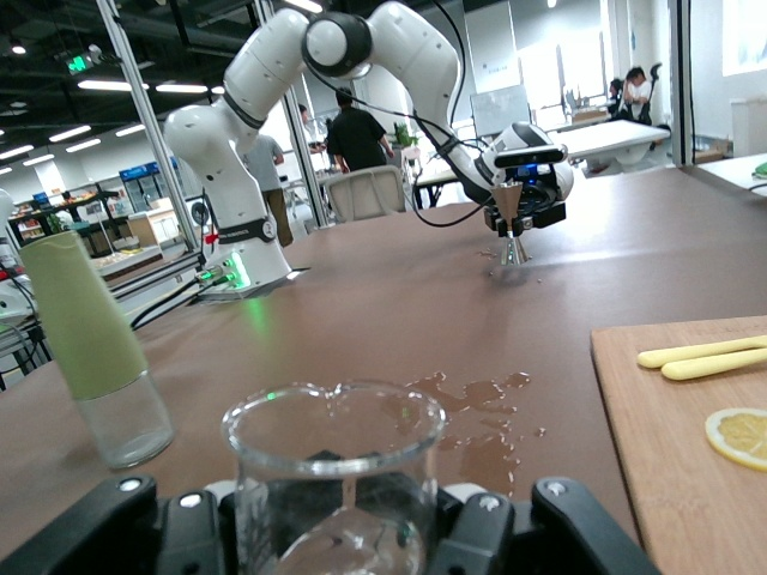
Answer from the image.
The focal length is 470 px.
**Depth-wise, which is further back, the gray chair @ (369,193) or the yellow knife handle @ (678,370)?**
gray chair

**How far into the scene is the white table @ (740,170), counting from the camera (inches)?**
42.9

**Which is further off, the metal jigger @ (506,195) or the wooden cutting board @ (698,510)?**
metal jigger

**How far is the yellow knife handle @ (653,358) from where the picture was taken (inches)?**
15.3

